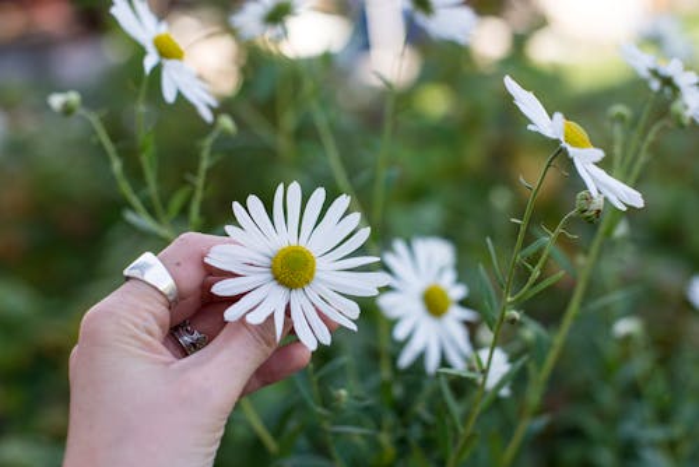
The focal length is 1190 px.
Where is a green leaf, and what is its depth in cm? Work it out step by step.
Pixel: (487, 297)
Opposite edges: (481, 264), (492, 327)
Apparent span = √((492 − 481)² + (327 − 264)²) = 64 px
Physical span ≈ 2.6 cm
Distance from the camera = focal length × physical span ÷ apparent span = 1190 × 2.6 ÷ 64 = 48.3 cm
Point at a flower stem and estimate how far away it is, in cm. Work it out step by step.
Pixel: (148, 154)
Opposite edges: (144, 76), (162, 224)
Apparent span = √((162 − 144)² + (224 − 76)²) = 149 px
Physical span ≈ 6.7 cm
Distance from the camera = focal length × physical span ÷ apparent span = 1190 × 6.7 ÷ 149 = 53.5 cm
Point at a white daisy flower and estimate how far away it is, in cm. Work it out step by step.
Pixel: (295, 264)
Opposite edges: (214, 246), (387, 283)
Apparent span = √((387 − 214)² + (283 − 246)²) = 177 px
Physical span ≈ 6.8 cm
Distance from the camera = focal length × physical span ÷ apparent span = 1190 × 6.8 ÷ 177 = 45.7 cm
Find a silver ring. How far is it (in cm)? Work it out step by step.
Pixel: (153, 276)
Opposite edges: (136, 260), (176, 295)
Apparent span = √((176 − 136)² + (295 − 260)²) = 53 px
Physical span ≈ 2.1 cm
Distance from the camera = focal length × physical span ÷ apparent span = 1190 × 2.1 ÷ 53 = 47.2 cm
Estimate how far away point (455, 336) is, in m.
0.593
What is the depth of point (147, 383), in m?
0.433
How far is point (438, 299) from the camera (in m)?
0.601
